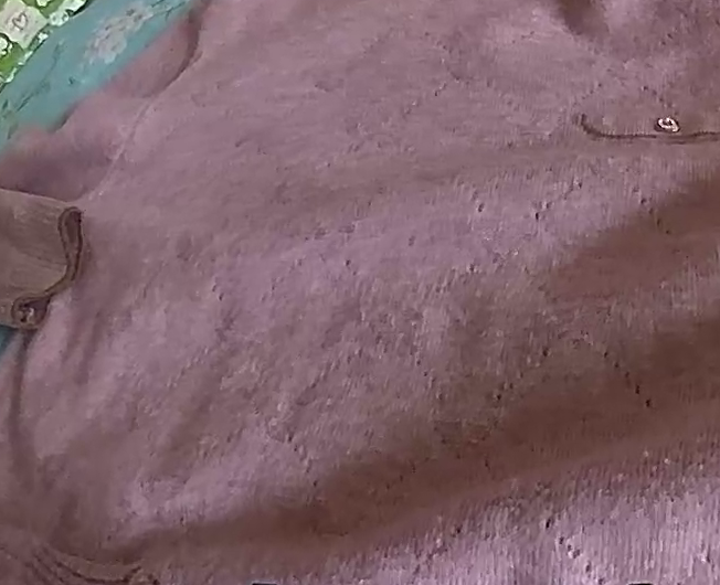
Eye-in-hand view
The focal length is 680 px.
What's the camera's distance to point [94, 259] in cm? Approximately 34.0 cm
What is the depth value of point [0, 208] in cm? Approximately 39.1 cm
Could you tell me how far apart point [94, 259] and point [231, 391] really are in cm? Approximately 13.6 cm
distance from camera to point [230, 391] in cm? Approximately 25.7 cm
